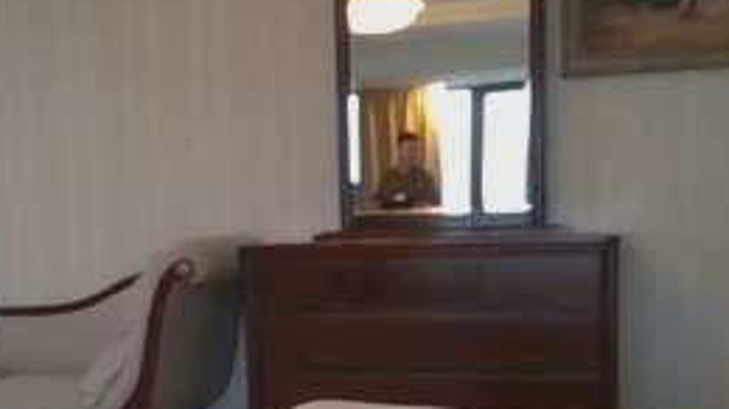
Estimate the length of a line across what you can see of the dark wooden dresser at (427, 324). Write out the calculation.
True size ≈ 107.1 cm
Endpoints: (246, 329), (614, 320)
Size in pixels = √((614 − 246)² + (329 − 320)²) = 368 px
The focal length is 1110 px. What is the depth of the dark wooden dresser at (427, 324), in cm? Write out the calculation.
Depth = focal length × true size ÷ size in pixels = 1110 × 107.1 ÷ 368 = 323.0 cm
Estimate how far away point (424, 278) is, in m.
3.202
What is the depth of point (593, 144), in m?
3.418
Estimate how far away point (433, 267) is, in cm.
319.3
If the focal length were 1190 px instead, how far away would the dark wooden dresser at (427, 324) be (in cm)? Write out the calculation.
Depth = focal length × true size ÷ size in pixels = 1190 × 107.1 ÷ 368 = 346.3 cm
